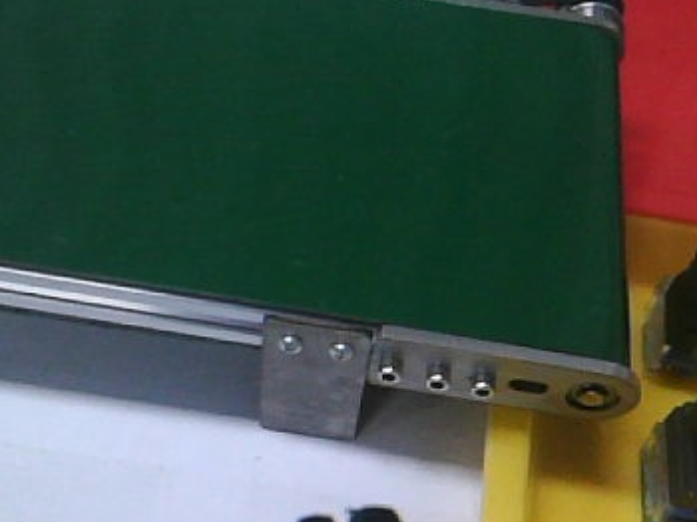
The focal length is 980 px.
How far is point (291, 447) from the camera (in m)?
0.34
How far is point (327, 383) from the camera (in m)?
0.31
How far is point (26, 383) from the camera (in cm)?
34.5
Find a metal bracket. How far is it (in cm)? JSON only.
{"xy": [313, 359], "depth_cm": 29.9}
